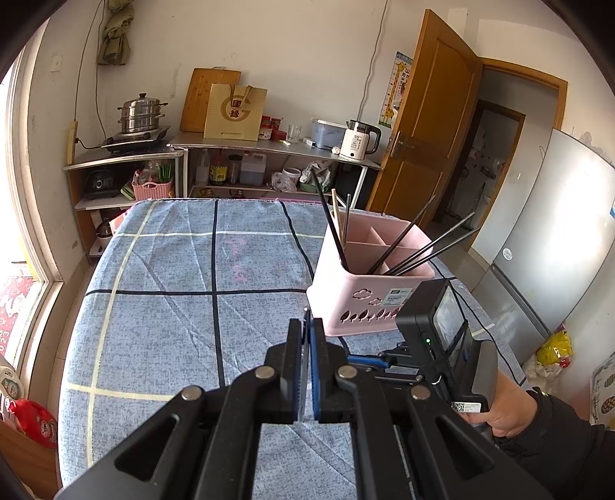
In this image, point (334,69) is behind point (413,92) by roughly eighteen centimetres.
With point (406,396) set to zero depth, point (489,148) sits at two hundred forty-six centimetres.
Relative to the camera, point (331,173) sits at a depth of one hundred sixty-four centimetres.
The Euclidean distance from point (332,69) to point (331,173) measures eighty centimetres.
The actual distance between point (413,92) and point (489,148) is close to two hundred eighty-four centimetres.
